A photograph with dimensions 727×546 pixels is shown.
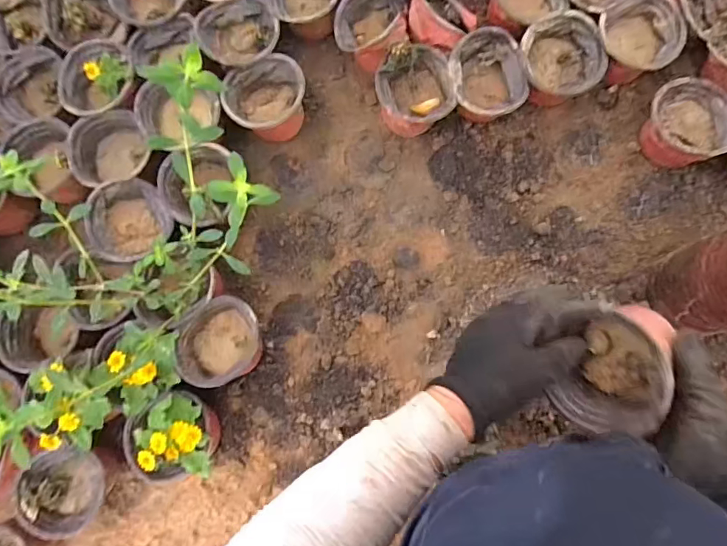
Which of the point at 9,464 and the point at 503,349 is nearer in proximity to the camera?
the point at 503,349

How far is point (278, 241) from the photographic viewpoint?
60.6 cm

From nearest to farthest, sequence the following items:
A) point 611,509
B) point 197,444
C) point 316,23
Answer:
point 611,509
point 197,444
point 316,23

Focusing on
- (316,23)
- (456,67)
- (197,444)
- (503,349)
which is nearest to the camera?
(503,349)

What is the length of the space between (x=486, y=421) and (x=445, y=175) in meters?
0.352

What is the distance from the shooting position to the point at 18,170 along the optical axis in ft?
1.456

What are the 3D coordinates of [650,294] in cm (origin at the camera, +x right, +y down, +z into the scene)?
(34.4, 2.6, 55.8)

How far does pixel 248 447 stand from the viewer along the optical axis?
57.2 cm

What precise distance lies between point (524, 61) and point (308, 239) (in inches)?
13.36

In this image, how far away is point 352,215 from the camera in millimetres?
605

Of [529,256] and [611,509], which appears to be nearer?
[611,509]

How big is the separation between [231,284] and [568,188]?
447 mm

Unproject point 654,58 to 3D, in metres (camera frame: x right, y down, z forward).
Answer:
(0.353, -0.260, 0.565)

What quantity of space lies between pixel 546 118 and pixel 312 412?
0.486 meters

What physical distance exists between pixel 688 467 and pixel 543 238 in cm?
31.1

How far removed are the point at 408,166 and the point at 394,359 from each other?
251 mm

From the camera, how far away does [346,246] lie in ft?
1.966

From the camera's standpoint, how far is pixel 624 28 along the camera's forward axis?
58.9 cm

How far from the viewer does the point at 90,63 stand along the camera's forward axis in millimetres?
557

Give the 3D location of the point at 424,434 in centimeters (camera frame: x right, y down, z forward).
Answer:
(4.3, 11.4, 32.8)

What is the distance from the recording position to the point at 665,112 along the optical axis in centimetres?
56.6

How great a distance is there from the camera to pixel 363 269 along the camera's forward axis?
594 millimetres

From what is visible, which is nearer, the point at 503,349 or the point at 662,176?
the point at 503,349
